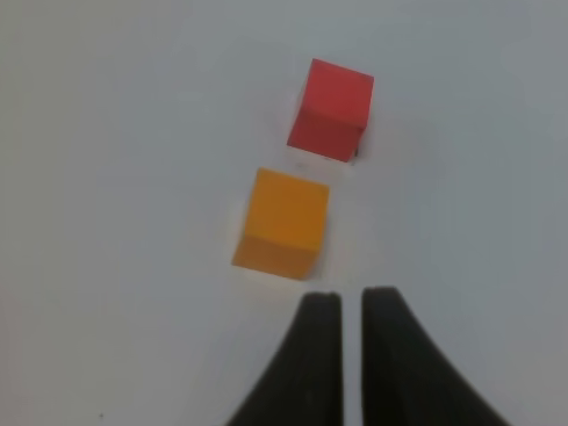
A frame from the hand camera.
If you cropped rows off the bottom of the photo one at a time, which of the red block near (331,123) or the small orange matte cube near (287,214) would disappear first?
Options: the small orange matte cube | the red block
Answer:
the small orange matte cube
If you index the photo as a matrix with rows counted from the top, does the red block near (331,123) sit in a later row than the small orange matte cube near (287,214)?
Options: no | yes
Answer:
no
